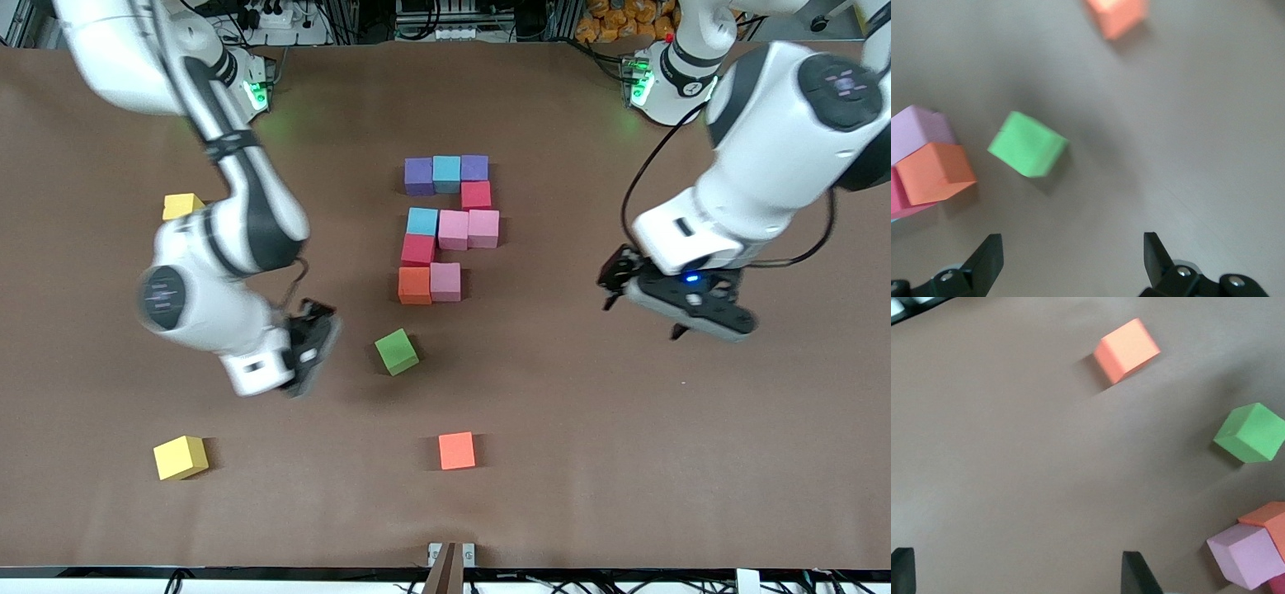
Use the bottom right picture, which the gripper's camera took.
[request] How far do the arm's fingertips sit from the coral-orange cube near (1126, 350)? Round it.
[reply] The straight-line distance between the gripper tips and the coral-orange cube near (1126, 350) is 40 centimetres.
